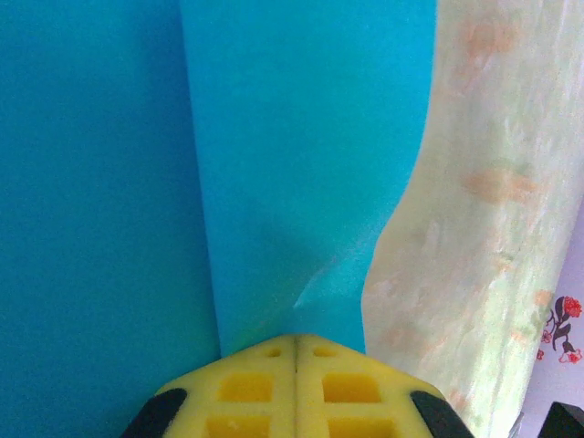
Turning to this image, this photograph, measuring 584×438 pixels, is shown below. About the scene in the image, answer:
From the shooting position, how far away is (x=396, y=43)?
0.294 feet

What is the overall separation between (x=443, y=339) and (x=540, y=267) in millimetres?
263

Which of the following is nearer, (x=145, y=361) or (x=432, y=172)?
(x=145, y=361)

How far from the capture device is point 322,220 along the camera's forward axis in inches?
3.42

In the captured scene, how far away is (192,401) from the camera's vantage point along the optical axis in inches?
2.39

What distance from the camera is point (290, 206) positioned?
79 mm

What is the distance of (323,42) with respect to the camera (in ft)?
0.240

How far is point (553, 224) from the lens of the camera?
14.71 inches

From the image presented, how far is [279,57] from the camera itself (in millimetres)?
67

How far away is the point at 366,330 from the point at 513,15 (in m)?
0.153

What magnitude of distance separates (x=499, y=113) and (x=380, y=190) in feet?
0.376

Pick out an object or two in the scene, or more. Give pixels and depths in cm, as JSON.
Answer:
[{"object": "table", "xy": [475, 228], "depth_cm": 18.7}]

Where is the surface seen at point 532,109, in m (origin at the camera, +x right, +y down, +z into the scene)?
(0.146, -0.066, 0.216)

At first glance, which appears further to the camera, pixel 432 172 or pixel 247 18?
pixel 432 172

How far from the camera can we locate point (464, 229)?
17.6 centimetres

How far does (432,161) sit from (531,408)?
65.4 centimetres

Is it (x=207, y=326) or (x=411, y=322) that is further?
(x=411, y=322)

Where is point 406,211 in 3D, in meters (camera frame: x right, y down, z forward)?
(0.040, -0.003, 0.126)
